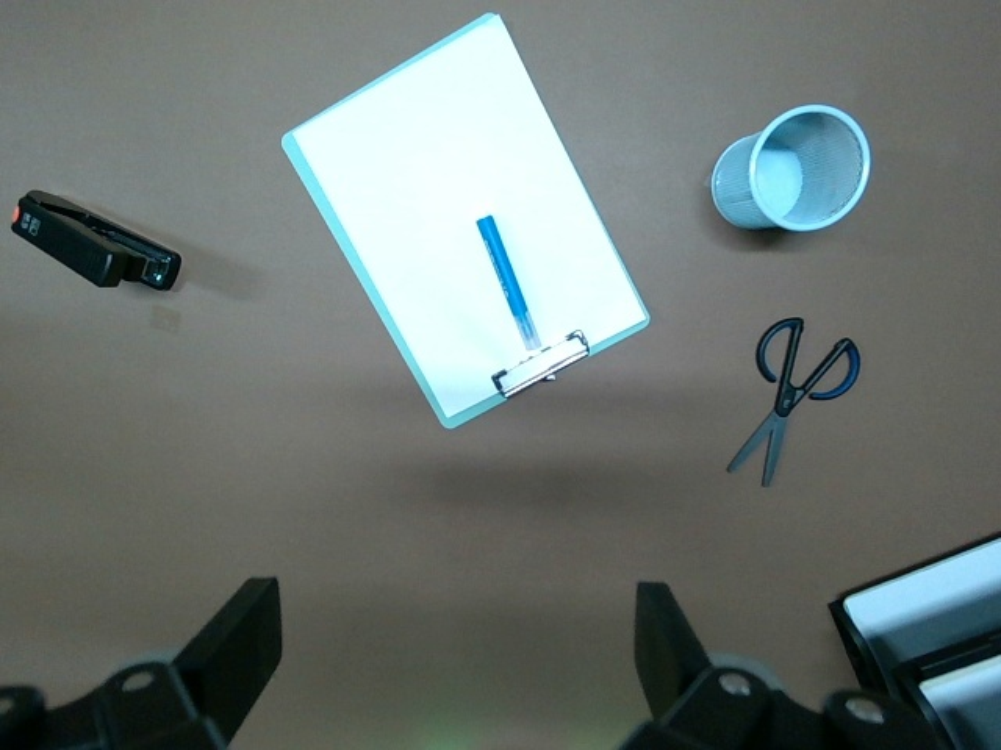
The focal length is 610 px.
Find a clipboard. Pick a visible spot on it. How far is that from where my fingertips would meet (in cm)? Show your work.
Where the fingertips would meet: pixel (464, 597), depth: about 16.4 cm
Clipboard: pixel (446, 141), depth: about 54.1 cm
Forward = object depth - fingertip depth = 54.1 - 16.4 = 37.7 cm
Right of the fingertips: about -4.1 cm
Down from the fingertips: about -27.2 cm
Straight-line distance = sqrt(forward^2 + right^2 + down^2) = sqrt(37.7^2 + (-4.1)^2 + (-27.2)^2) = 46.7 cm
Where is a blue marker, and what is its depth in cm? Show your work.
Location: (488, 227)
Opposite edges: (484, 218), (534, 349)
Apparent span = sqrt((534 - 484)^2 + (349 - 218)^2) = 140 px
Actual span: about 12.8 cm
Distance = focal length * actual span / apparent span = 610 * 12.8 / 140 = 55.8 cm
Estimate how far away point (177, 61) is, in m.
0.536
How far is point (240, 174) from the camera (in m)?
0.552
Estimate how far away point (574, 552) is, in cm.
60.7
